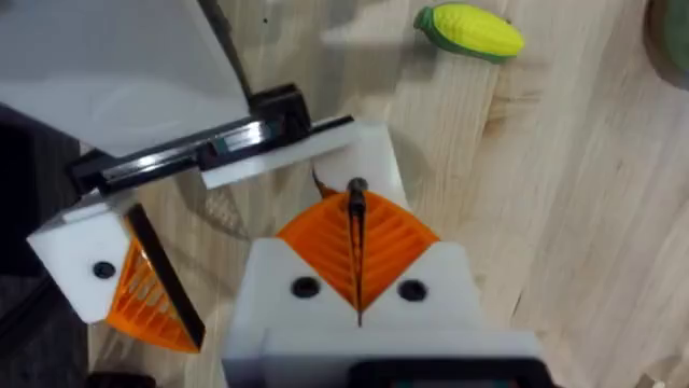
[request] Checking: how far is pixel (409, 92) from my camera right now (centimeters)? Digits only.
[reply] 35.5
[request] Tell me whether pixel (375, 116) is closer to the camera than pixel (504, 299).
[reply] Yes.
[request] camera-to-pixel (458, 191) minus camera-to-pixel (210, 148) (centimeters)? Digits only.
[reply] 22.3
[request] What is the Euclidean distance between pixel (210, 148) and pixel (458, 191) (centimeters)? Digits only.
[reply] 27.8
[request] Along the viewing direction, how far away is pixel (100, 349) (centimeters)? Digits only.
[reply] 41.4
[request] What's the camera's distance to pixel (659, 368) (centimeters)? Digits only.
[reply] 47.8
